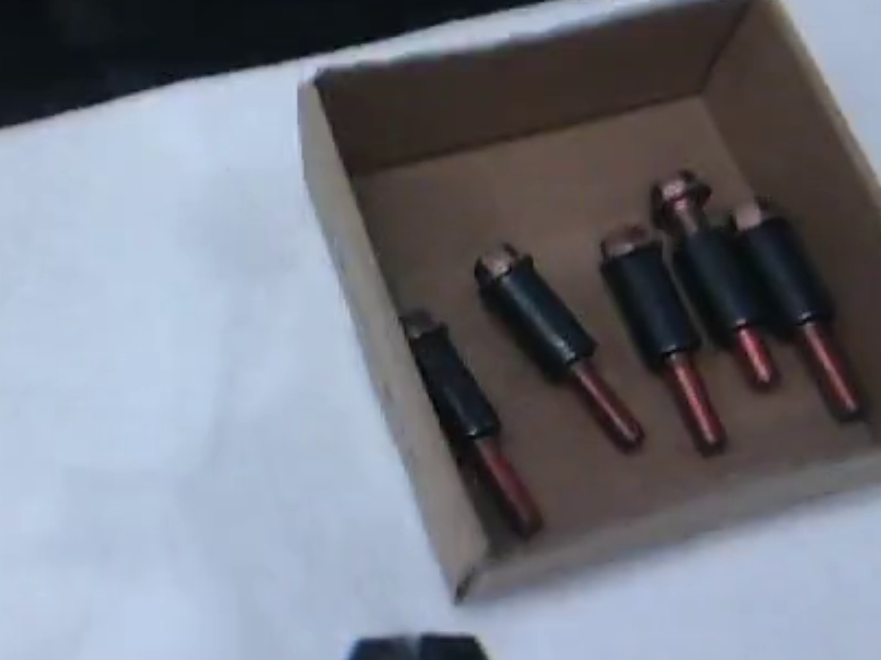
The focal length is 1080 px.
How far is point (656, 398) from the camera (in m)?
0.329
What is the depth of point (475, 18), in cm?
37.8
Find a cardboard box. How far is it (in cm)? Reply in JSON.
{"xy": [560, 171], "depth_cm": 35.7}
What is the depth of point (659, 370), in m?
0.331
